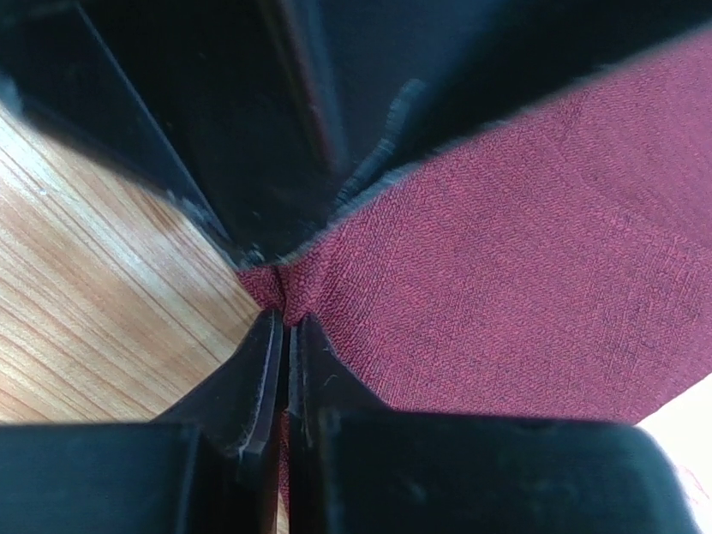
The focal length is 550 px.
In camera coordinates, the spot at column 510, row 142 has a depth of 0.20 metres.
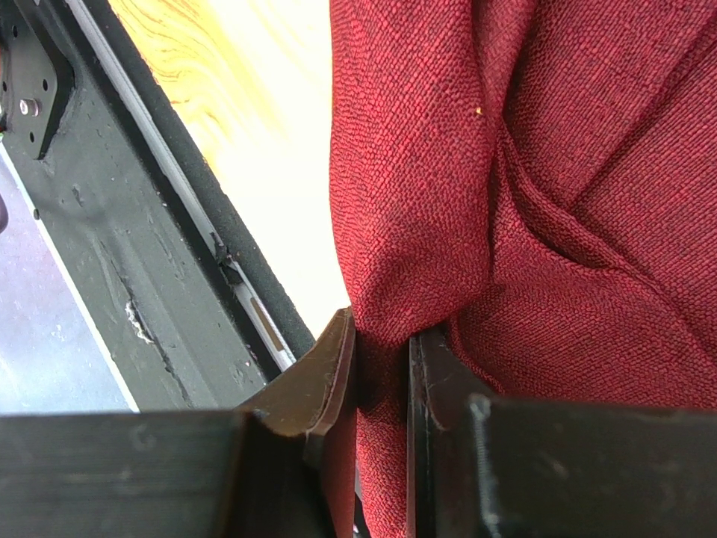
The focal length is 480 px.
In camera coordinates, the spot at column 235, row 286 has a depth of 0.23 metres.
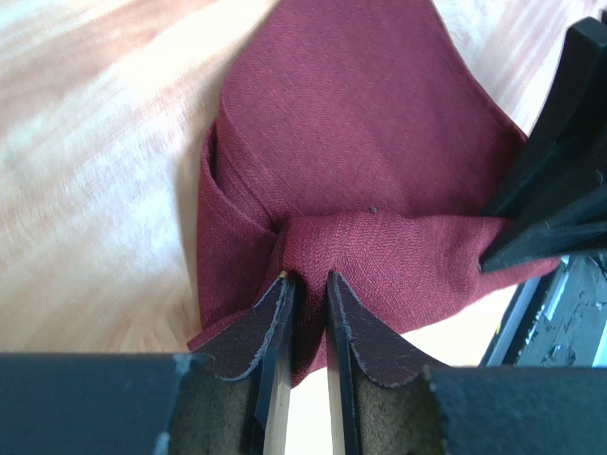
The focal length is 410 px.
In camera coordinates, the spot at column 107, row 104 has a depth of 0.14 metres.
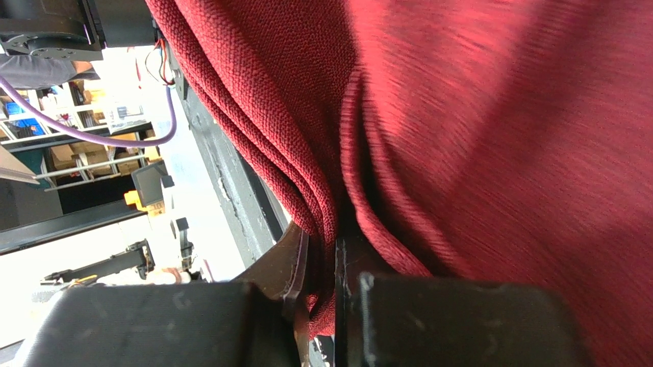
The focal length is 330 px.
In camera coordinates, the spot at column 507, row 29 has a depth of 0.07 metres.
